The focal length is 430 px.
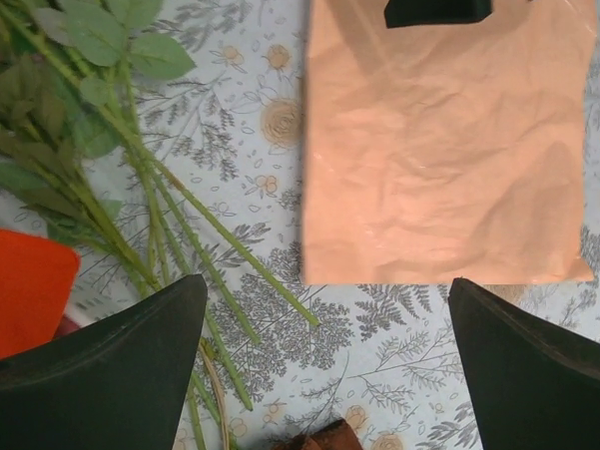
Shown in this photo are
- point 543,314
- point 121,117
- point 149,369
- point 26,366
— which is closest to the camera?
point 26,366

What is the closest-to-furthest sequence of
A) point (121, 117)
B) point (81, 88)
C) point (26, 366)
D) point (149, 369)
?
point (26, 366) → point (149, 369) → point (81, 88) → point (121, 117)

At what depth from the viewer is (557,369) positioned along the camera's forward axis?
7.4 cm

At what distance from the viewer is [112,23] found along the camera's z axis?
288 millimetres

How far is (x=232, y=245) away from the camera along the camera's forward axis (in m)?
0.345

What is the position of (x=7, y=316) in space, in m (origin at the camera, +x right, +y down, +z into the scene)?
(-0.151, 0.048, 0.233)

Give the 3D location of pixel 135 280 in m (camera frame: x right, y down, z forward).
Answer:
(-0.122, 0.042, 0.330)

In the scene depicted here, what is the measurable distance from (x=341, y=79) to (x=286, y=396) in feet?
0.866

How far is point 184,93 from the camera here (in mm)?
347

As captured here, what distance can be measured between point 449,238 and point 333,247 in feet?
0.340

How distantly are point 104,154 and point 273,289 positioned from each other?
165mm

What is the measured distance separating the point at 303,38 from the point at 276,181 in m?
0.122

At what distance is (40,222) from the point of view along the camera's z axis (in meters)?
0.331

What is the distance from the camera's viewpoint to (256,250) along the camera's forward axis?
1.136 feet

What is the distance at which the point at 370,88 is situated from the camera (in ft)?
1.184

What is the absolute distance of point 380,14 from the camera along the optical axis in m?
0.364

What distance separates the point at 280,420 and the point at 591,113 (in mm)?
397

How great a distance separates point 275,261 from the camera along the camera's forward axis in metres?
0.347

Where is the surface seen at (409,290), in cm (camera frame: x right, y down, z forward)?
(9.4, 5.6, 35.8)

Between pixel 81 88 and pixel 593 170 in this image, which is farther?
pixel 593 170

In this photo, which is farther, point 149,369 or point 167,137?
point 167,137

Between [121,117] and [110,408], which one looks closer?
[110,408]

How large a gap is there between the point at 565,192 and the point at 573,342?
0.355 metres
